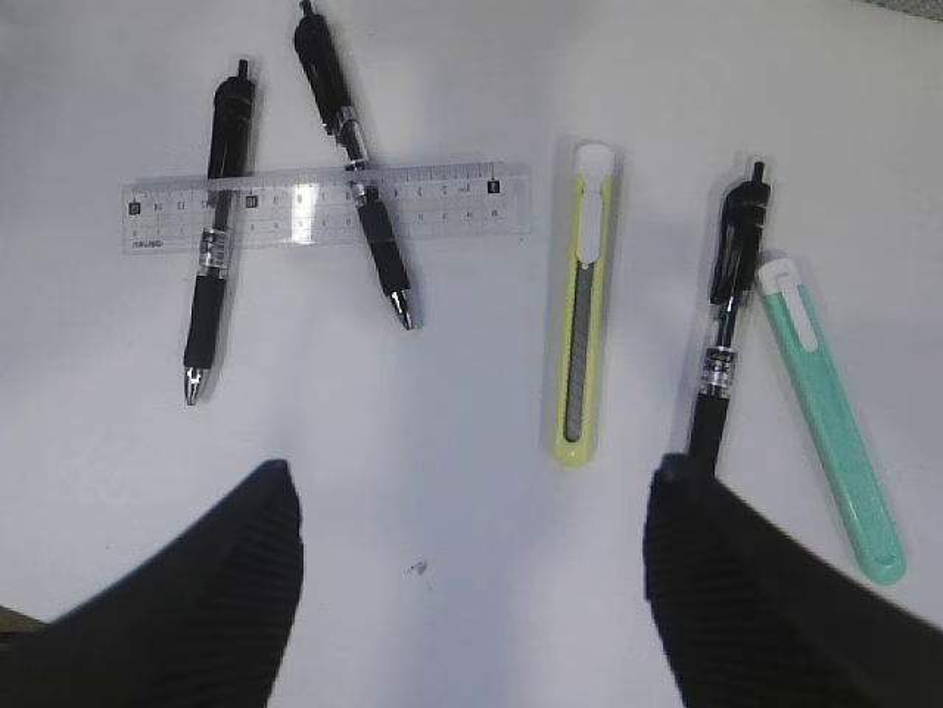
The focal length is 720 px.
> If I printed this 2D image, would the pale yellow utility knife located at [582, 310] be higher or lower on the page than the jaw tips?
Higher
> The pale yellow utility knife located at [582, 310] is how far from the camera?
286 millimetres
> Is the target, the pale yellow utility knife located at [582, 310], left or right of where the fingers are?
Right
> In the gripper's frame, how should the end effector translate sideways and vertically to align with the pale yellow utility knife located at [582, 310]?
49 millimetres to the right, then 39 millimetres down
